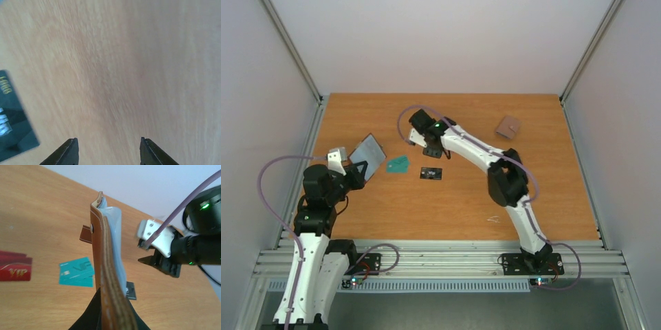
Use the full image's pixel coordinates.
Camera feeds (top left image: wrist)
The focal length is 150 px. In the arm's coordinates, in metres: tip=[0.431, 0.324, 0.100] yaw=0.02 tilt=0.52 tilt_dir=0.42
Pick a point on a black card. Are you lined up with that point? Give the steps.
Black card: pixel (3, 117)
Going straight down, the gripper lands at: (73, 106)
Gap right in the picture ~ -0.064 m
Gap up in the picture ~ -0.001 m
Picture right, in the arm's axes = (cos(yaw), sin(yaw)) = (cos(0.02), sin(0.02)) = (1.000, 0.020)
Picture up, in the arm's axes = (-sin(yaw), cos(yaw)) = (-0.020, 1.000)
Move = gap right * picture right + gap up * picture up = -0.064 * (1.000, 0.020) + (-0.001) * (-0.020, 1.000) = (-0.064, -0.002) m
New position = tip + move = (0.431, 0.324) + (-0.064, -0.002) = (0.367, 0.322) m
Distance to move = sqrt((-0.064)**2 + (-0.002)**2) = 0.064 m
Lined up (within 0.02 m)? 0.064 >= 0.02, so no
